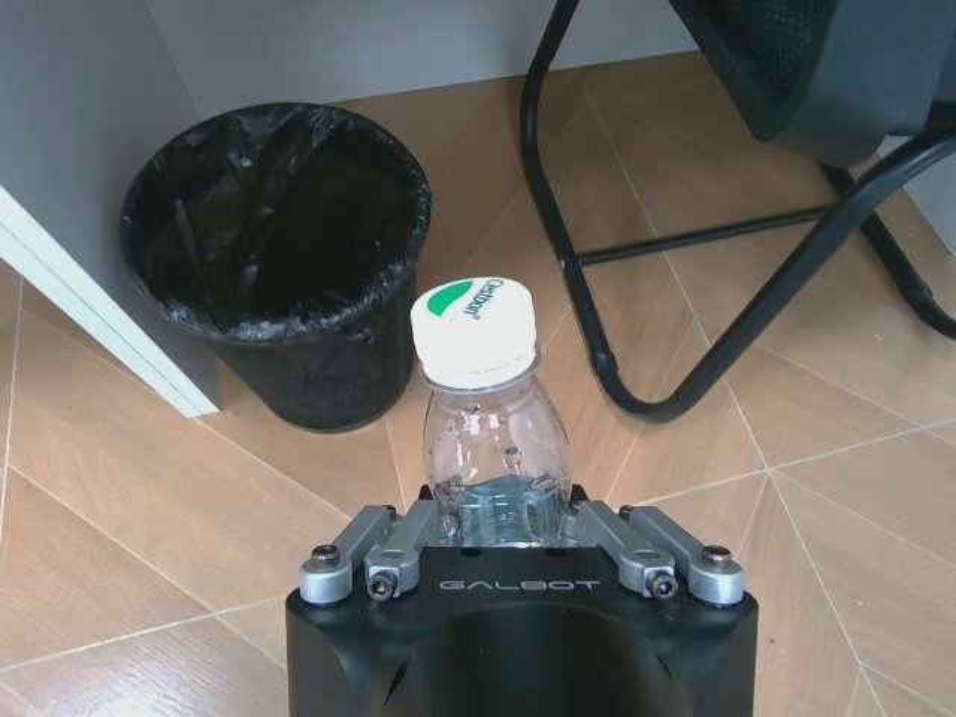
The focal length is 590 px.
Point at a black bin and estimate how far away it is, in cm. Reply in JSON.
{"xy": [275, 247], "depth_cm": 62.6}
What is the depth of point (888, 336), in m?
0.761
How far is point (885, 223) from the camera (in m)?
0.848
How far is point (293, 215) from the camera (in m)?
0.600
